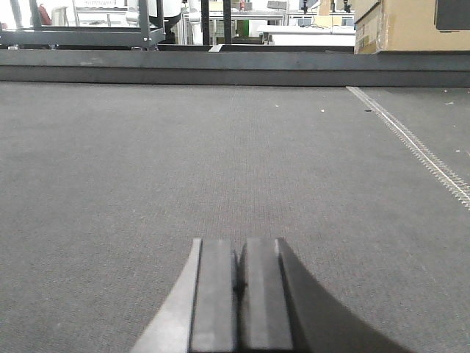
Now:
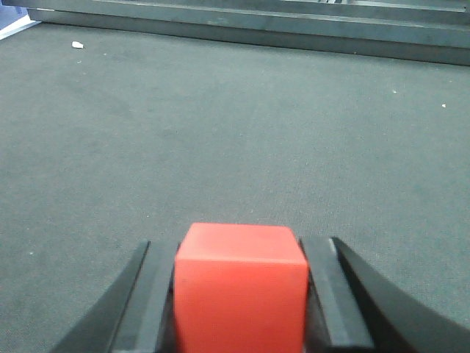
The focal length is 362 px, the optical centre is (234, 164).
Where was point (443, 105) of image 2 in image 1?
[322, 110]
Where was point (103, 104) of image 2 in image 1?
out of view
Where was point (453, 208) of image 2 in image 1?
[352, 178]
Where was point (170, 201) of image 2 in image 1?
[19, 216]
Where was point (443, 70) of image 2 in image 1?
[315, 90]
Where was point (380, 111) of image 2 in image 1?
[266, 119]
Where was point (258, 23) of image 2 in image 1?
[135, 60]
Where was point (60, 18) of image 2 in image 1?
out of view
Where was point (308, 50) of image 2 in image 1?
[191, 84]
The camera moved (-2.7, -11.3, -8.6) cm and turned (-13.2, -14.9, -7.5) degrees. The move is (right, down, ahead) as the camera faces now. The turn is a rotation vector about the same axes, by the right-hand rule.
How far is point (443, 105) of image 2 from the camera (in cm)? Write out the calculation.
Match in image 1: (322, 110)
Lens distortion: small
Corrected for the turn = (322, 110) rotated by (13.2, 14.9, 7.5) degrees = (455, 30)
Parallax in y = 30 - 105 = -75 px
Pixels from centre = 30 - 164 = -134 px
Depth = (focal length * move down - pixels from centre * move ahead) / parallax = (362 * (-11.3) - (-134) * (-8.6)) / (-75) = (-4090.6 - 1152.4) / (-75) = -5243 / (-75) = 69.9 cm
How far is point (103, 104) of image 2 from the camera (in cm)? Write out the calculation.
Match in image 1: out of view, so can't triangulate
Depth: about 73.6 cm
